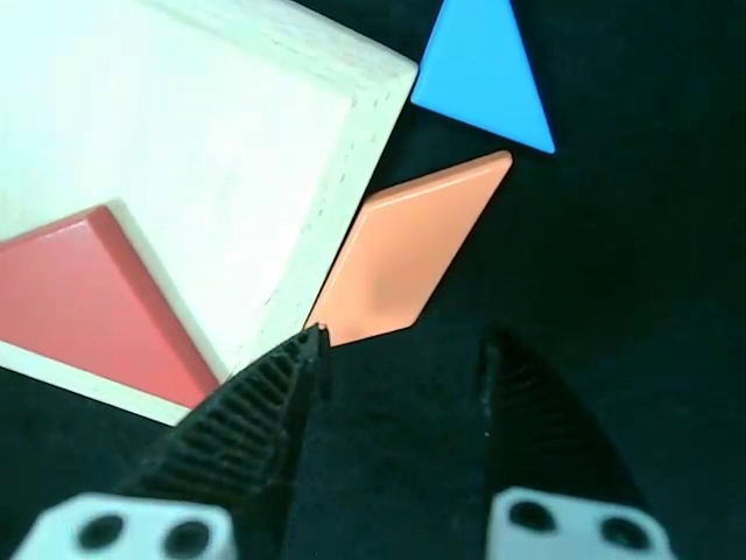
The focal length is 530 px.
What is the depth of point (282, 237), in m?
0.135
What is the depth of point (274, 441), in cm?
9.2
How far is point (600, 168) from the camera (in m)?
0.127
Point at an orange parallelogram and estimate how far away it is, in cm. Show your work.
Location: (407, 250)
Opposite edges: (339, 344), (447, 168)
Size in the image = sqrt((447 - 339)**2 + (344 - 168)**2) = 206 px
True size ~ 5.6 cm
Distance from the camera = focal length * true size / size in the image = 530 * 5.6 / 206 = 14.4 cm
